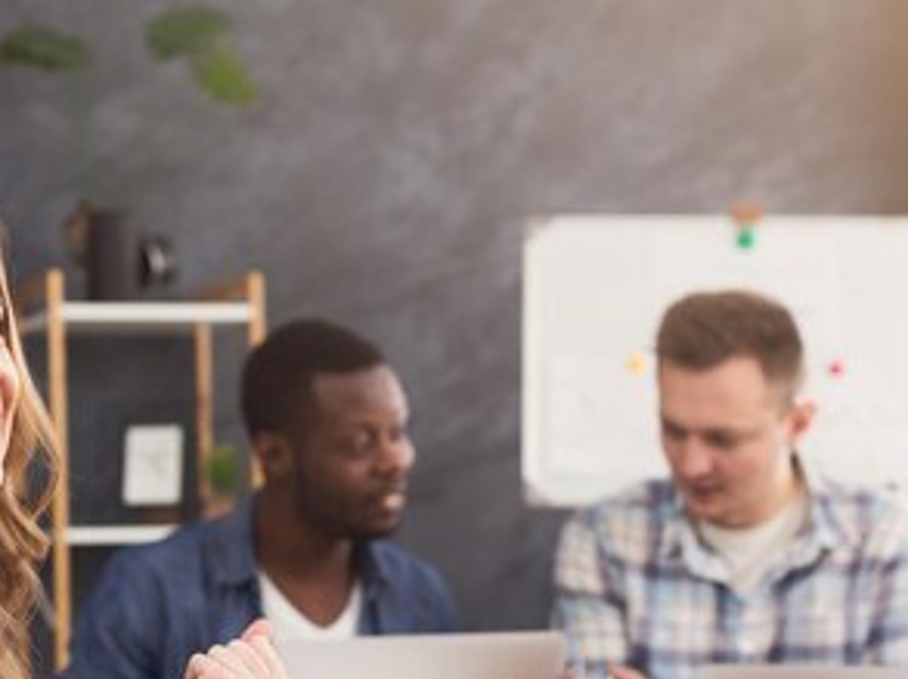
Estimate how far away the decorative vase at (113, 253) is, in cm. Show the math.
Endpoints: (110, 207), (110, 300)
Physical size ≈ 16.3 cm
Size in pixels = 300 − 207 = 93 px
Focal length ≈ 2460 px
Depth = focal length × physical size / size in pixels = 2460 × 16.3 / 93 = 431.2 cm
